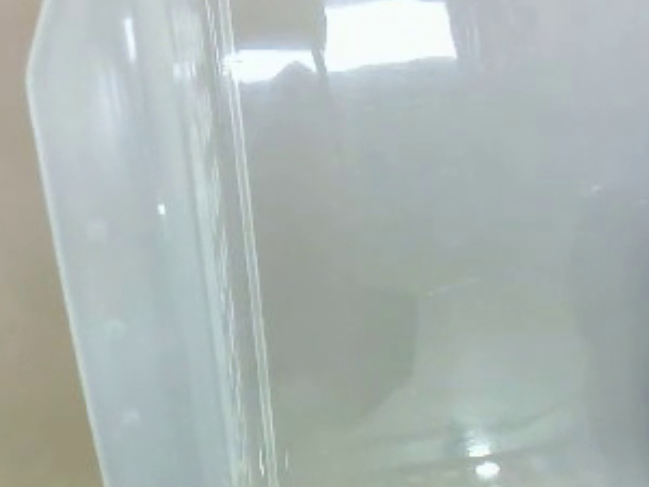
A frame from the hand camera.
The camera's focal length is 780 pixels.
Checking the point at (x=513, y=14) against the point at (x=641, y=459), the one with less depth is the point at (x=513, y=14).
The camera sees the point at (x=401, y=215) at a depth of 201 millimetres.
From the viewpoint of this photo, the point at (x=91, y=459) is 200 millimetres away.
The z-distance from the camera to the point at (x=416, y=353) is 212 millimetres.
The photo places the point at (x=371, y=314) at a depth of 206 millimetres.
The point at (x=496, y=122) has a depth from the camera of 187 millimetres.
